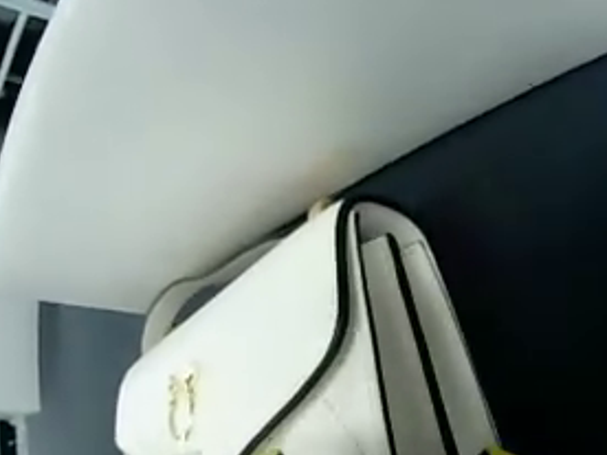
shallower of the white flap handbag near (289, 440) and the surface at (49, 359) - The white flap handbag near (289, 440).
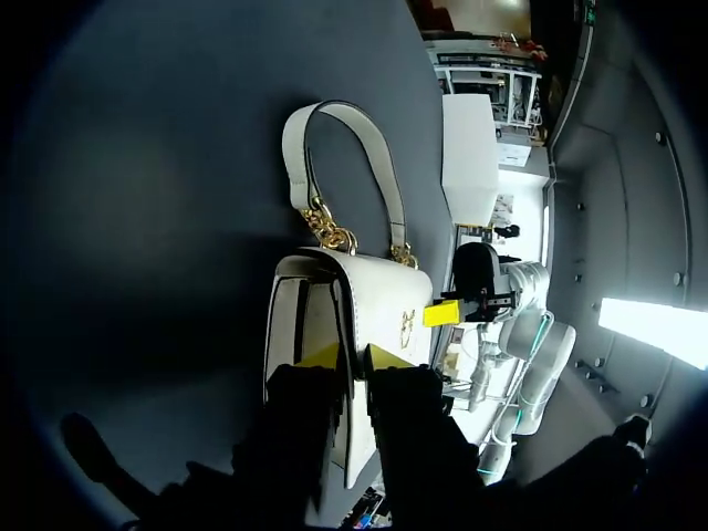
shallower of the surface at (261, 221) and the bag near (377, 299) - The surface at (261, 221).
